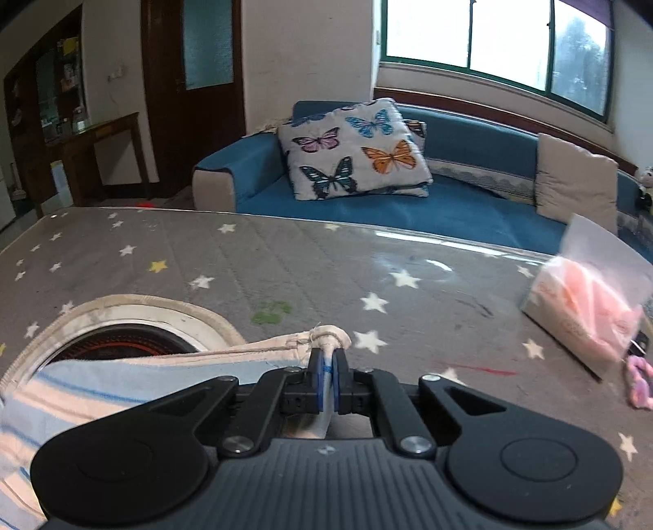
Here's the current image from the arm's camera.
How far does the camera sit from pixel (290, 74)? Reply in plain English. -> Its depth is about 1.49 m.
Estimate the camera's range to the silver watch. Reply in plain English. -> I don't see any silver watch in this image.
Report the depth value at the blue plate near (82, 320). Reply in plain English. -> I don't see any blue plate in this image.
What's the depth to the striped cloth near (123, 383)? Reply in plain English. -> Roughly 0.15 m from the viewpoint.
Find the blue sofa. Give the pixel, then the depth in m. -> (449, 204), 1.25 m
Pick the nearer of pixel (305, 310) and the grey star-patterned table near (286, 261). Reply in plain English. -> Pixel (305, 310), I think.
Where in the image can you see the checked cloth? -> I can't see the checked cloth here.
